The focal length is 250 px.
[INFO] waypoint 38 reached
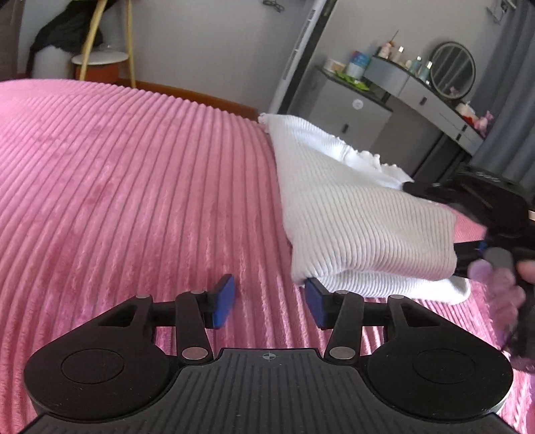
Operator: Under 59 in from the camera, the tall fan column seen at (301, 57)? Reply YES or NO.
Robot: YES
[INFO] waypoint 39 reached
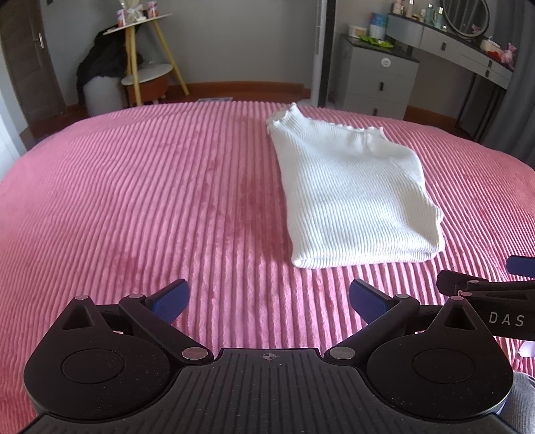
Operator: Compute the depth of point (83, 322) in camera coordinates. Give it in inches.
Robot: roughly 3 in
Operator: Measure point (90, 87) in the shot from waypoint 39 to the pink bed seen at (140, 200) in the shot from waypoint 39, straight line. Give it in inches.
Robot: roughly 66 in
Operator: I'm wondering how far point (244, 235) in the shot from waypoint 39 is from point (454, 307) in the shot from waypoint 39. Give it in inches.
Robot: roughly 9 in
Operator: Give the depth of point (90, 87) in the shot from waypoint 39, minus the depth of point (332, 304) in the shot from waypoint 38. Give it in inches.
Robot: 45 in
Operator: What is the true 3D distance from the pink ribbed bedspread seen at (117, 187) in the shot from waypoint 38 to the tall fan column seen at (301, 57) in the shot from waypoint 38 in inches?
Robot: roughly 48 in
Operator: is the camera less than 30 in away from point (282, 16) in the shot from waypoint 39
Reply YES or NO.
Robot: NO
